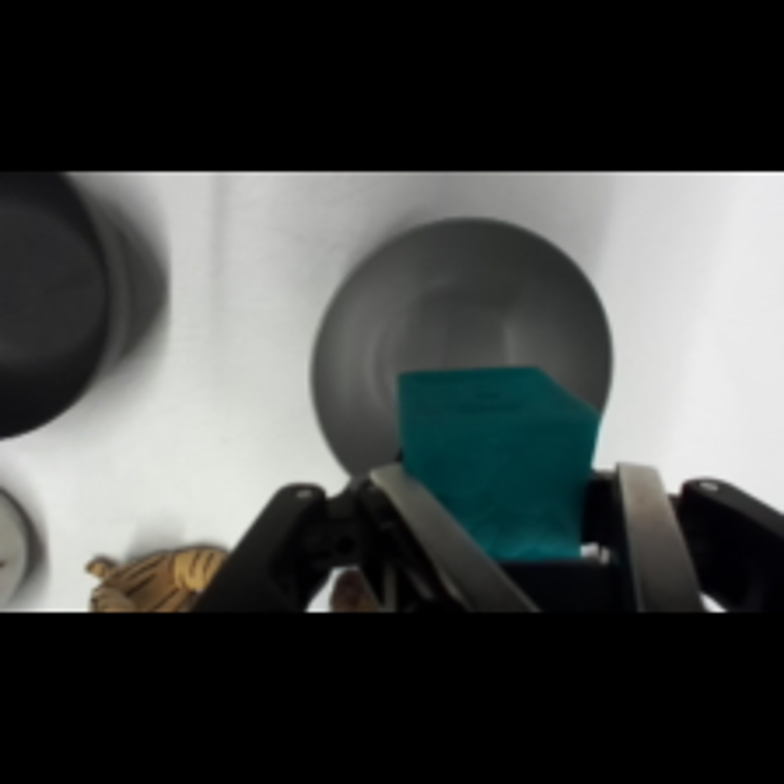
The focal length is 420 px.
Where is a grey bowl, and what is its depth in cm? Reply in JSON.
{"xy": [449, 295], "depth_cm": 28.9}
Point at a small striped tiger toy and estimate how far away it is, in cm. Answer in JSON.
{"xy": [169, 582], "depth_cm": 30.5}
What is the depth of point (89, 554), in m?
0.325
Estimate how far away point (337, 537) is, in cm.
10.7
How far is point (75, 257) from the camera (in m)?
0.279
